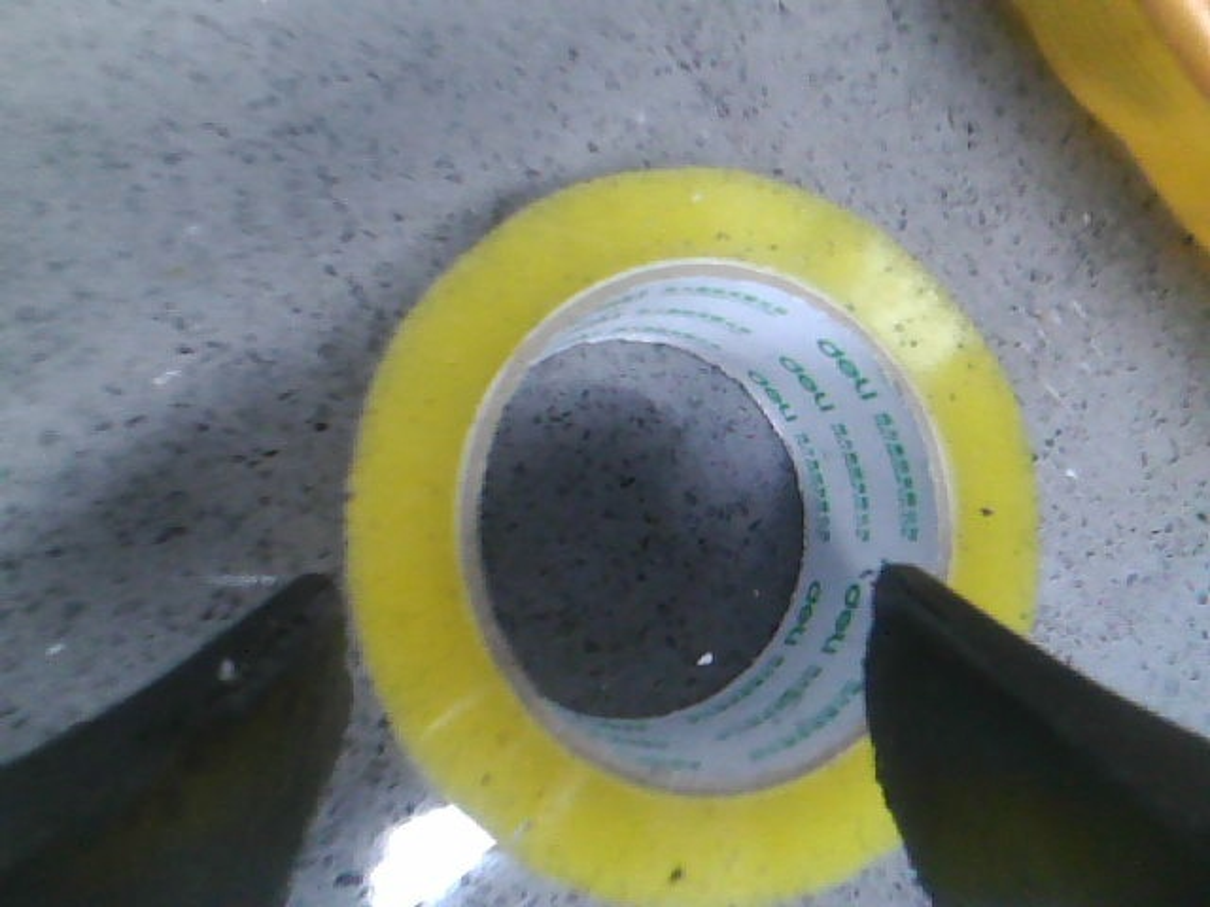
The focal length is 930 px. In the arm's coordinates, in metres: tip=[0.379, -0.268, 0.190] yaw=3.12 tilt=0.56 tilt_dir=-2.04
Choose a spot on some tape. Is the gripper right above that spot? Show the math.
Tape: at (742, 798)
Spot straight below the gripper: (504, 630)
Gap right in the picture ≈ 0.027 m
Gap up in the picture ≈ -0.019 m
Picture right, in the arm's axes = (cos(yaw), sin(yaw)) = (cos(3.12), sin(3.12)) = (-1.000, 0.022)
Picture up, in the arm's axes = (-sin(yaw), cos(yaw)) = (-0.022, -1.000)
Move = gap right * picture right + gap up * picture up = 0.027 * (-1.000, 0.022) + (-0.019) * (-0.022, -1.000) = (-0.027, 0.020) m
Target = tip + move = (0.379, -0.268) + (-0.027, 0.020) = (0.352, -0.248) m
Distance to move = sqrt((-0.027)^2 + 0.020^2) = 0.034 m
Lined up (within 0.02 m)? 0.034 >= 0.02, so no
